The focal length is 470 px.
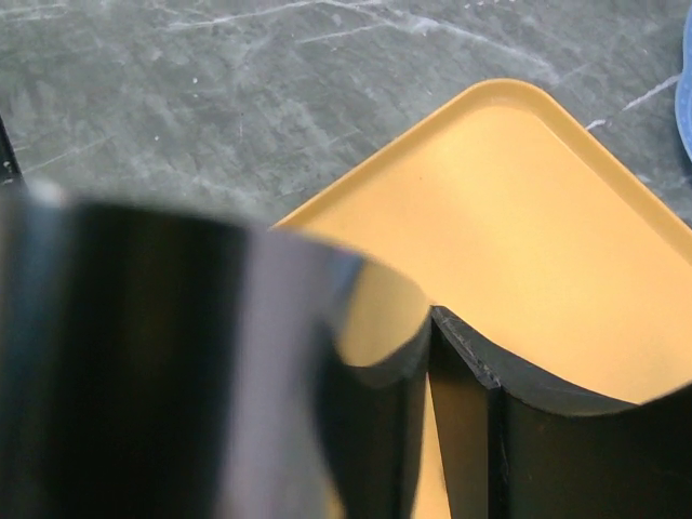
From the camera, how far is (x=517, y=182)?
25.9 centimetres

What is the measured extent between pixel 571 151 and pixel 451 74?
3.36 inches

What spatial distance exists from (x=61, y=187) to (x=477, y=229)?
24.3 cm

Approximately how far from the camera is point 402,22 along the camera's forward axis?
298mm

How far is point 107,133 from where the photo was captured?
288 mm

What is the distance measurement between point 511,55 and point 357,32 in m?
0.098

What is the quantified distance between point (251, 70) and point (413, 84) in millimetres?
102

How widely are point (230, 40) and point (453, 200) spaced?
7.00 inches

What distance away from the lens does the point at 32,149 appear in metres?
0.287

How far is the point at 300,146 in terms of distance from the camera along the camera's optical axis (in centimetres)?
27.7

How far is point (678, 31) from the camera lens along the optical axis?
11.22 inches

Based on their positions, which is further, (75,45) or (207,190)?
(75,45)

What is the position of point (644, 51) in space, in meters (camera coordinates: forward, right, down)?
(0.282, 0.184, -0.128)

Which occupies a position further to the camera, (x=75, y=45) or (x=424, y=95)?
(x=75, y=45)

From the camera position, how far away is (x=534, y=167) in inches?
10.27

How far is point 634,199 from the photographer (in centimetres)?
24.8

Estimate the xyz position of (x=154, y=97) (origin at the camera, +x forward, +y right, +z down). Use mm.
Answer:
(293, -120, -101)

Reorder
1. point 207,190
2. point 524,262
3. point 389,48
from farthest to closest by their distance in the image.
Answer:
point 389,48 → point 207,190 → point 524,262

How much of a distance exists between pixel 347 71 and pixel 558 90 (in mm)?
128

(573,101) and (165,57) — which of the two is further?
(165,57)

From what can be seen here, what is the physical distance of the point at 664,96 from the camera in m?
0.273

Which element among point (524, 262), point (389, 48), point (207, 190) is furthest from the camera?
point (389, 48)

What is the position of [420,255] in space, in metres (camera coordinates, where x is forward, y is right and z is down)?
(0.250, 0.040, -0.002)
